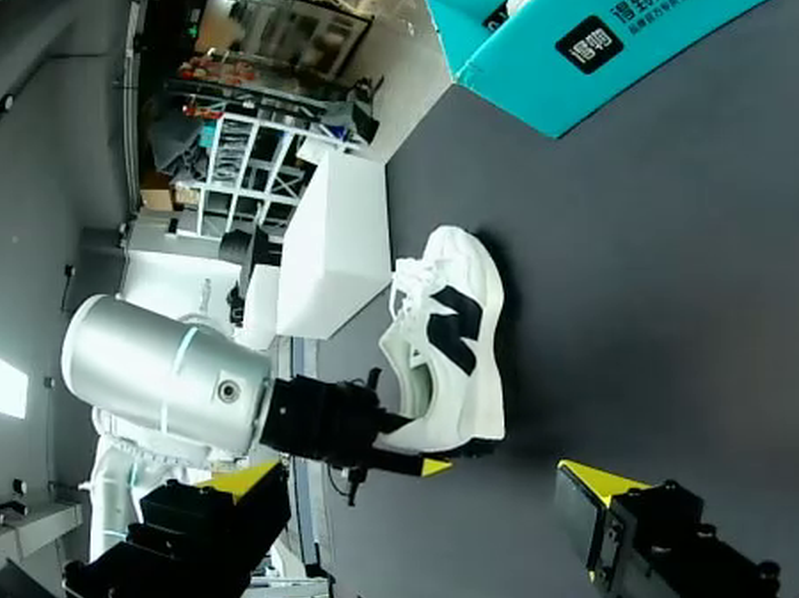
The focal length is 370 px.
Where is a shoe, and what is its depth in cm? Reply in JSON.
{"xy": [437, 346], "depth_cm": 38.0}
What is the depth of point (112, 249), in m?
3.663
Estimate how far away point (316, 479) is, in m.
1.010
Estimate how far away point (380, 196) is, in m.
0.756
